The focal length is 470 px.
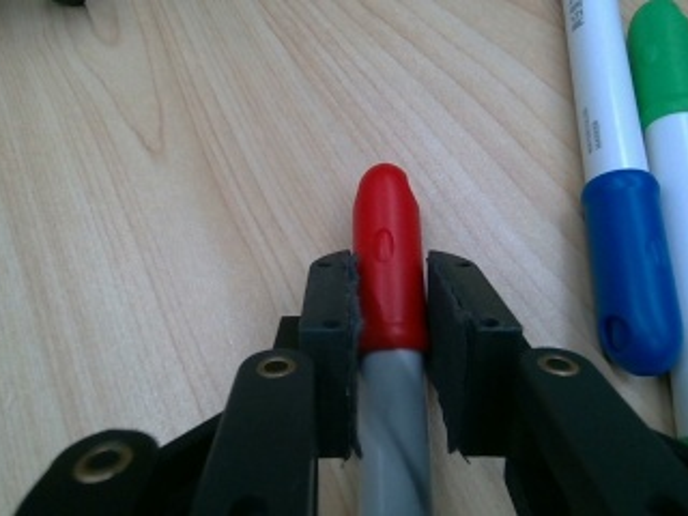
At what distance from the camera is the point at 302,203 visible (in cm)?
12.6

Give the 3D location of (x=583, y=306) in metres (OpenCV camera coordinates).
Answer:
(0.059, 0.012, 0.114)

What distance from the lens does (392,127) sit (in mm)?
136

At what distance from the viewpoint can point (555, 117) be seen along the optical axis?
0.14m

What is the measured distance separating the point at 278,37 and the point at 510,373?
0.427ft

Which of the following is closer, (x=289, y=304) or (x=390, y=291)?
(x=390, y=291)

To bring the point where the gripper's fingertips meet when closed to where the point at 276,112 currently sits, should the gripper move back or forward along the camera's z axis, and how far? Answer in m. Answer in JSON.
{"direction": "forward", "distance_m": 0.027}

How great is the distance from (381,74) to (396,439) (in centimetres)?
11.1

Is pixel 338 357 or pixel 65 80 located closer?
pixel 338 357

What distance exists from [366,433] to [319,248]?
0.05m

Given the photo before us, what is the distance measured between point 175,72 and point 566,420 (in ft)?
0.47

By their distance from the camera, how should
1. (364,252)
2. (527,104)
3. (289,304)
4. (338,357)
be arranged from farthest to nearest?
1. (527,104)
2. (289,304)
3. (364,252)
4. (338,357)

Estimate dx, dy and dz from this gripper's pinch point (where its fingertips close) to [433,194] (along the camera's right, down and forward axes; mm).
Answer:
(14, -24, 15)

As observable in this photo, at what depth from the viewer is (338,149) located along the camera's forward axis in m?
0.13

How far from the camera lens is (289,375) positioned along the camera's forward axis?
64 millimetres

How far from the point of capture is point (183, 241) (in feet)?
0.40

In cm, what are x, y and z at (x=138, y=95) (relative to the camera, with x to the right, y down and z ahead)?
(-6.2, -4.9, 14.2)

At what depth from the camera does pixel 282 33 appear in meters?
0.15

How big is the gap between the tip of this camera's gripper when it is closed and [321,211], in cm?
2.8

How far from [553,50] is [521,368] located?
125mm

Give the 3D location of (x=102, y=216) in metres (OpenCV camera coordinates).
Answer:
(-0.064, -0.011, 0.125)

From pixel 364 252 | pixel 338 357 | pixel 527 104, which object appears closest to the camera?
pixel 338 357

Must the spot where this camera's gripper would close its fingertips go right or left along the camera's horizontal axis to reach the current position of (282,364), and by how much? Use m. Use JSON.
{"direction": "left", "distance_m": 0.020}

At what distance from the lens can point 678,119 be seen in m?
0.12

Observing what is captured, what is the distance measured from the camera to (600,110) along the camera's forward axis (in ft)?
0.40

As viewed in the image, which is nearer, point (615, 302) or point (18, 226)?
point (615, 302)

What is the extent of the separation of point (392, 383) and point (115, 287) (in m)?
0.08
